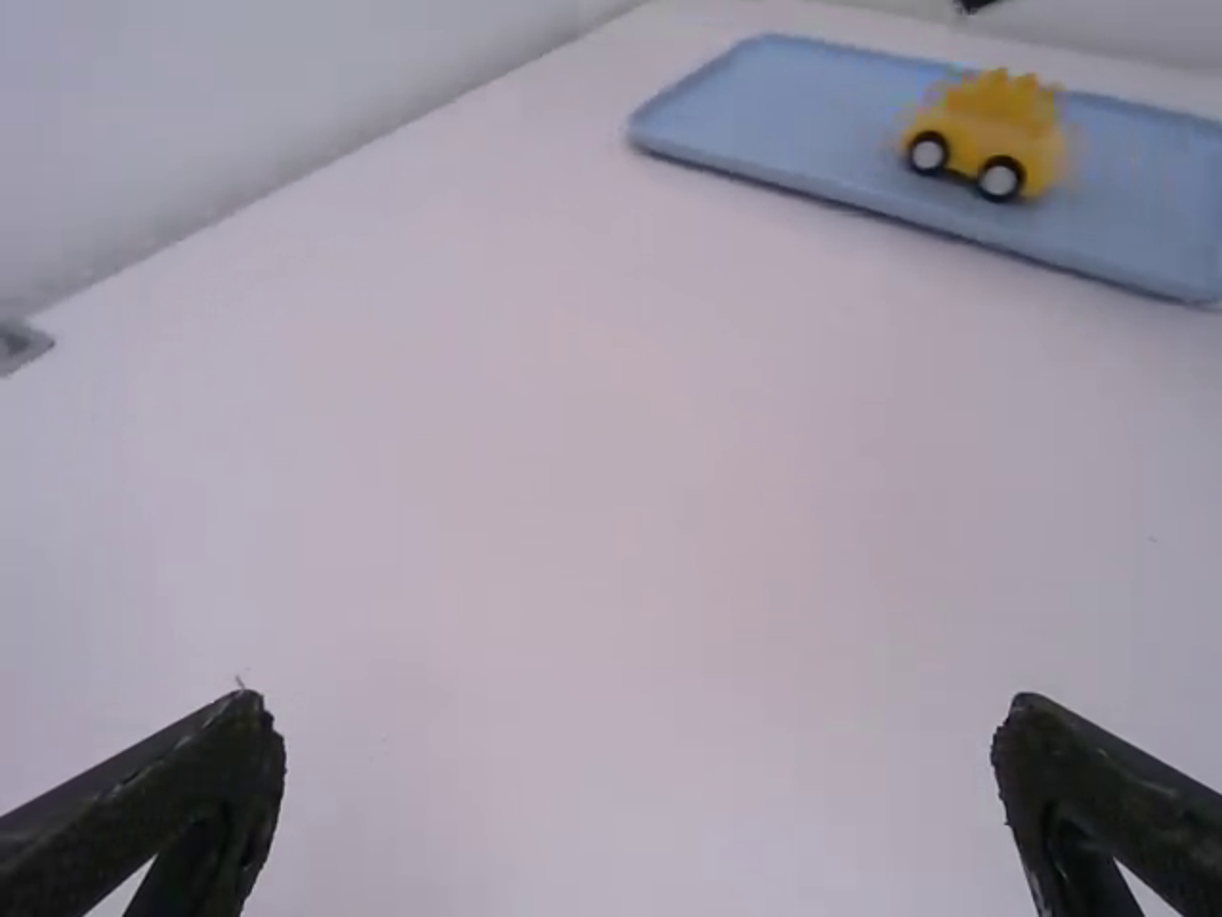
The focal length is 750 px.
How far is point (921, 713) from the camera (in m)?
0.231
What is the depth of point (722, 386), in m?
0.334
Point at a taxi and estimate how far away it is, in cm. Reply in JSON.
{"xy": [993, 134], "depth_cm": 45.2}
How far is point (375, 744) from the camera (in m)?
0.217
